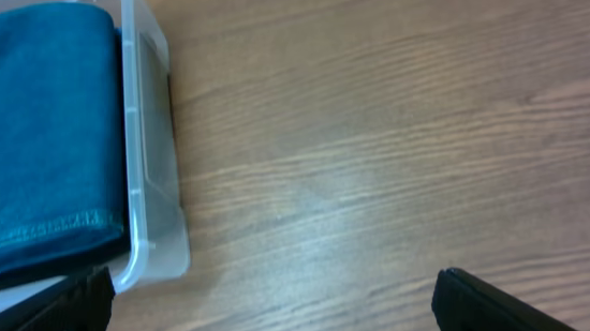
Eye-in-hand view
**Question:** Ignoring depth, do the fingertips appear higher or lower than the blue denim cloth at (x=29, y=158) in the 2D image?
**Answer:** In the 2D image, the fingertips appear lower than the blue denim cloth at (x=29, y=158).

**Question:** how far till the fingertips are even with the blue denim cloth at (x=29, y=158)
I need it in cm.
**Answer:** Still 22.3 cm.

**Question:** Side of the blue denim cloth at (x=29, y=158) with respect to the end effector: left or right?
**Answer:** My answer: left.

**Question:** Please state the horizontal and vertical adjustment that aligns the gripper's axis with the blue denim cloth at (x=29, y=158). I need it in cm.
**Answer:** Move the gripper 23.1 cm left and 6.4 cm down.

